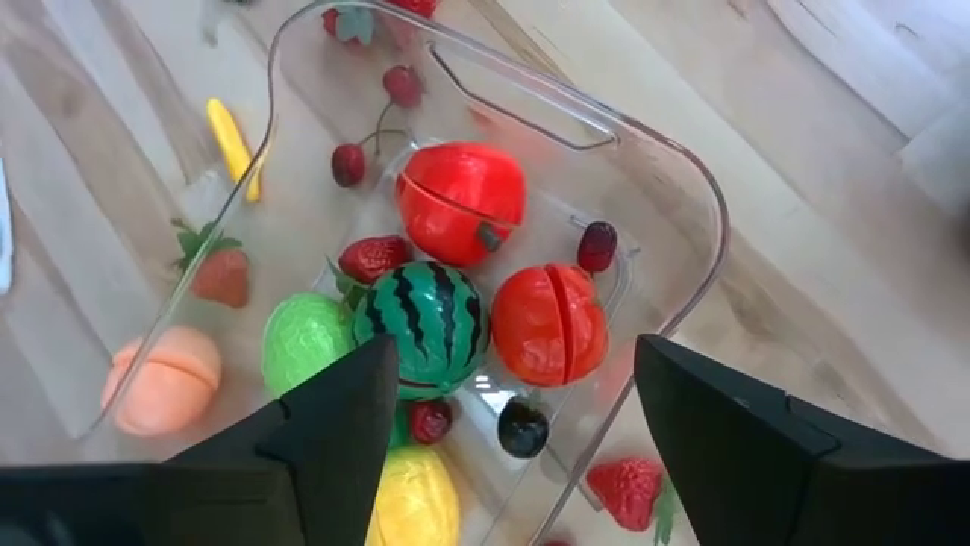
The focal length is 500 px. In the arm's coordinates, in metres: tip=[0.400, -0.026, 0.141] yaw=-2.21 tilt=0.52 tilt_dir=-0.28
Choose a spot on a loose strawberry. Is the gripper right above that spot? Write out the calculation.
Loose strawberry: pixel (223, 276)
Spot straight below the gripper: (554, 347)
Error right in the picture ≈ -0.176 m
Error up in the picture ≈ 0.035 m
Picture right, in the arm's axes = (cos(yaw), sin(yaw)) = (cos(-2.21), sin(-2.21)) = (-0.597, -0.803)
Picture up, in the arm's axes = (-sin(yaw), cos(yaw)) = (0.803, -0.597)
Move = error right × picture right + error up × picture up = -0.176 × (-0.597, -0.803) + 0.035 × (0.803, -0.597) = (0.133, 0.120) m
New position = tip + move = (0.400, -0.026) + (0.133, 0.120) = (0.533, 0.094) m
Length of the move = √(0.133² + 0.120²) = 0.179 m
Lined up (within 0.02 m)? 0.179 ≥ 0.02, so no
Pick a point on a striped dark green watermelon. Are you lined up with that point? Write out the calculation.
Striped dark green watermelon: pixel (428, 322)
Spot straight below the gripper: (554, 347)
Error right in the picture ≈ -0.051 m
Error up in the picture ≈ 0.010 m
Picture right, in the arm's axes = (cos(yaw), sin(yaw)) = (cos(-2.21), sin(-2.21)) = (-0.597, -0.803)
Picture up, in the arm's axes = (-sin(yaw), cos(yaw)) = (0.803, -0.597)
Move = error right × picture right + error up × picture up = -0.051 × (-0.597, -0.803) + 0.010 × (0.803, -0.597) = (0.038, 0.035) m
New position = tip + move = (0.400, -0.026) + (0.038, 0.035) = (0.438, 0.009) m
Length of the move = √(0.038² + 0.035²) = 0.052 m
Lined up (within 0.02 m)? 0.052 ≥ 0.02, so no
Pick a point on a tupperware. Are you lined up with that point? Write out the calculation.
Tupperware: pixel (690, 181)
Spot straight below the gripper: (554, 347)
Error right in the picture ≈ 0.067 m
Error up in the picture ≈ 0.082 m
Picture right, in the arm's axes = (cos(yaw), sin(yaw)) = (cos(-2.21), sin(-2.21)) = (-0.597, -0.803)
Picture up, in the arm's axes = (-sin(yaw), cos(yaw)) = (0.803, -0.597)
Move = error right × picture right + error up × picture up = 0.067 × (-0.597, -0.803) + 0.082 × (0.803, -0.597) = (0.026, -0.103) m
New position = tip + move = (0.400, -0.026) + (0.026, -0.103) = (0.426, -0.129) m
Length of the move = √(0.026² + (-0.103)²) = 0.106 m
Lined up (within 0.02 m)? 0.106 ≥ 0.02, so no
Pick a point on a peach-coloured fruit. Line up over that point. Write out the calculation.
Peach-coloured fruit: pixel (161, 378)
Spot straight below the gripper: (554, 347)
Error right in the picture ≈ -0.194 m
Error up in the picture ≈ -0.017 m
Picture right, in the arm's axes = (cos(yaw), sin(yaw)) = (cos(-2.21), sin(-2.21)) = (-0.597, -0.803)
Picture up, in the arm's axes = (-sin(yaw), cos(yaw)) = (0.803, -0.597)
Move = error right × picture right + error up × picture up = -0.194 × (-0.597, -0.803) + (-0.017) × (0.803, -0.597) = (0.102, 0.166) m
New position = tip + move = (0.400, -0.026) + (0.102, 0.166) = (0.502, 0.140) m
Length of the move = √(0.102² + 0.166²) = 0.195 m
Lined up before the move (within 0.02 m)? 0.195 ≥ 0.02, so no
